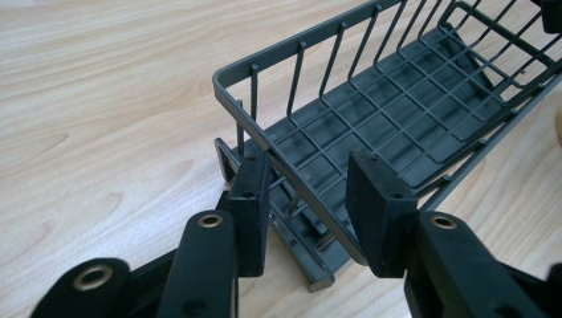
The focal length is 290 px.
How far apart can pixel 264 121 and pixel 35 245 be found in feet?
0.551

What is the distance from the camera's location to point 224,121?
0.227 metres

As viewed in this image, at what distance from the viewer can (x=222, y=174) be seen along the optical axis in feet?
0.667

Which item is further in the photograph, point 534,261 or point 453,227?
point 534,261

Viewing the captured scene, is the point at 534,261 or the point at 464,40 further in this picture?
the point at 464,40

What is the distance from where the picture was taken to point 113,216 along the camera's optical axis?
183 mm

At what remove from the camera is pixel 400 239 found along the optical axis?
0.248 feet

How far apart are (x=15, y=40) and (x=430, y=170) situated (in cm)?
35.2

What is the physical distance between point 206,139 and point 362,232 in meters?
0.156

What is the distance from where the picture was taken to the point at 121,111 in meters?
0.221

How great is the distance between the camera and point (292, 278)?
0.584 ft

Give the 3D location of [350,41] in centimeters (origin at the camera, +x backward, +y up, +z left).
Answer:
(-29.0, 11.9, -7.0)

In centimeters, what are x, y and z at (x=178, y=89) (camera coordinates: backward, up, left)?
(-23.7, 5.8, 8.5)

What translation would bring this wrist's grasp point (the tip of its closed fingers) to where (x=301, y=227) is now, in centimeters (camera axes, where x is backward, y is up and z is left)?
(-6.4, -3.4, -0.3)

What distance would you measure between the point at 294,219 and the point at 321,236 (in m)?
0.019

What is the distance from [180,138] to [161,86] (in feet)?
0.178

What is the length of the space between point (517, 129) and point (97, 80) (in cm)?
36.6

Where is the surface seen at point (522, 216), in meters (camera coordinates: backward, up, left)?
(-0.216, -0.043, -0.183)

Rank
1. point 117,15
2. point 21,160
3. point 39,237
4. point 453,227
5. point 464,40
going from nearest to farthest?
point 453,227
point 39,237
point 21,160
point 117,15
point 464,40

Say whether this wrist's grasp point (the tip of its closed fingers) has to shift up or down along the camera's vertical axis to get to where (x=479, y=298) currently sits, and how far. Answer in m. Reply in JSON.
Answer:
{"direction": "down", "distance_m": 0.016}

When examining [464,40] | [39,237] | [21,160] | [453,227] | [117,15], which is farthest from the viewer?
[464,40]

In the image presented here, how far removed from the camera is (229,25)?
28.0 centimetres

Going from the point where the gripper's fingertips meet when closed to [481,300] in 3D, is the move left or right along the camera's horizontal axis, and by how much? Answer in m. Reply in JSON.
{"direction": "right", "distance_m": 0.024}

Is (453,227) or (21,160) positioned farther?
(21,160)

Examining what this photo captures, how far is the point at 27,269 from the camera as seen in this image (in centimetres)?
16.4

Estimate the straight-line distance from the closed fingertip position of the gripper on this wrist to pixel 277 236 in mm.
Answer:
86

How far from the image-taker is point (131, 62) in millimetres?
245
